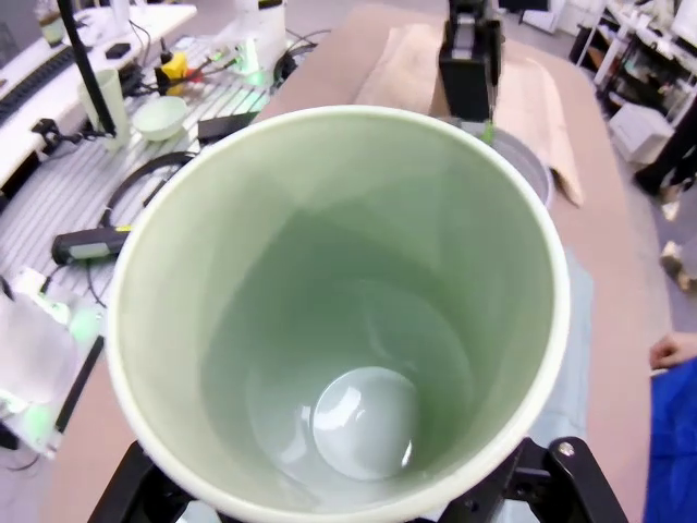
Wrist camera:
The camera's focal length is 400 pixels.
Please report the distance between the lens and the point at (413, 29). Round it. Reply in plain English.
From the viewpoint of this photo, the point at (413, 29) is 0.70 metres away.

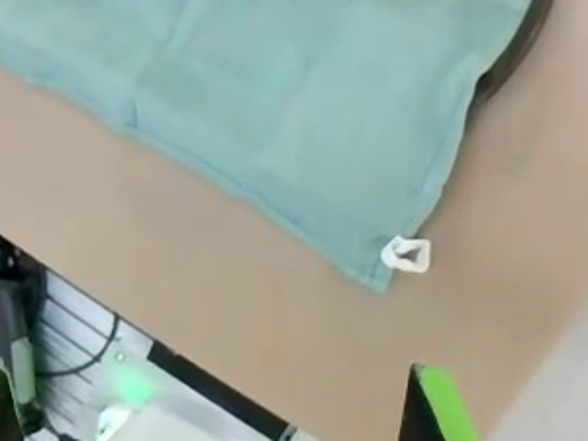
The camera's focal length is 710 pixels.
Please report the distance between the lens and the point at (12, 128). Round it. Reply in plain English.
From the viewpoint of this photo, the point at (12, 128) is 0.49 metres away.

